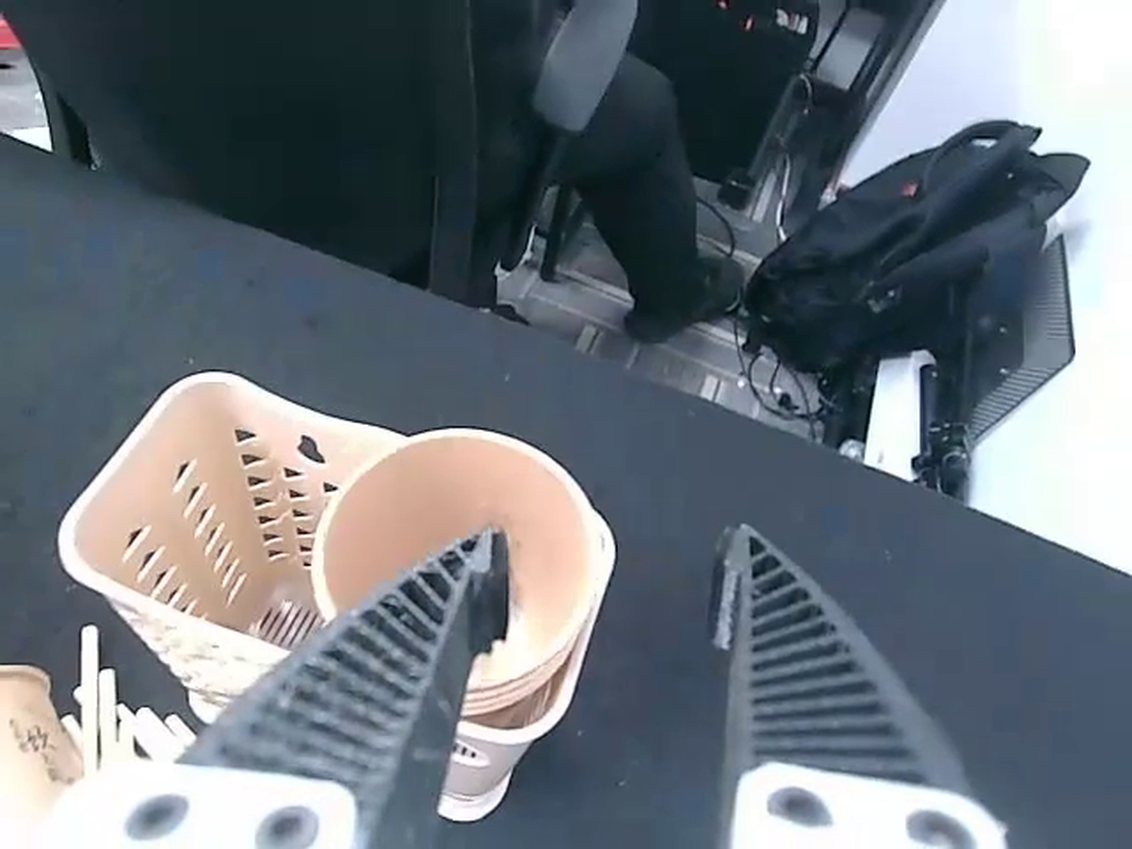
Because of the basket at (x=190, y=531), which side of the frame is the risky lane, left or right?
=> left
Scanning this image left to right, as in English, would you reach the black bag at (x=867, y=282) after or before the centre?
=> after
